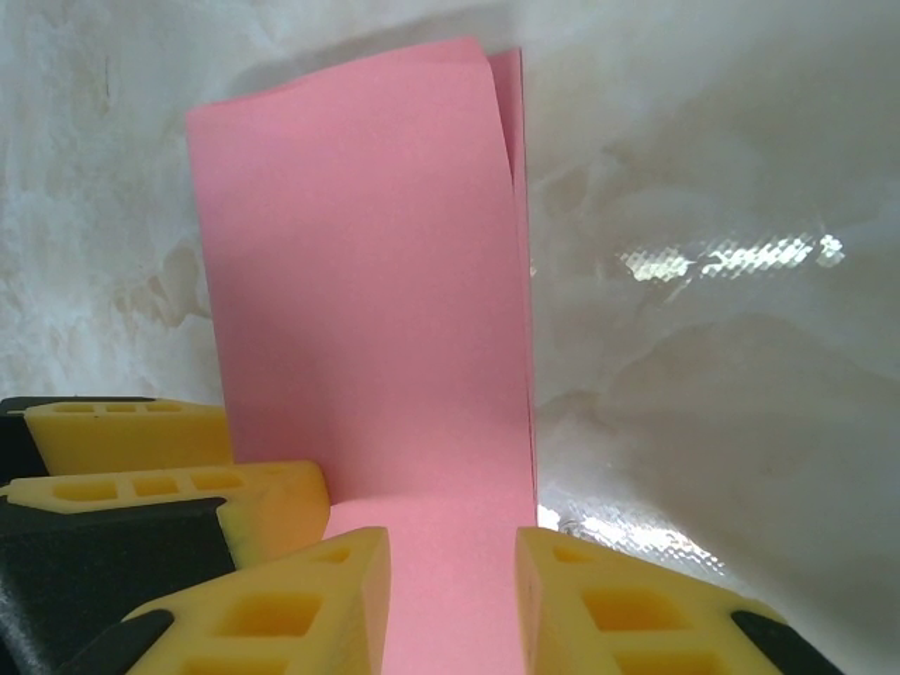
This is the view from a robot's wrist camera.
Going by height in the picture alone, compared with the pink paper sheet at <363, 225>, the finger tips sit lower.
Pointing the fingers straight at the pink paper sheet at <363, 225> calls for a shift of 2.1 centimeters to the left and 4.1 centimeters up.
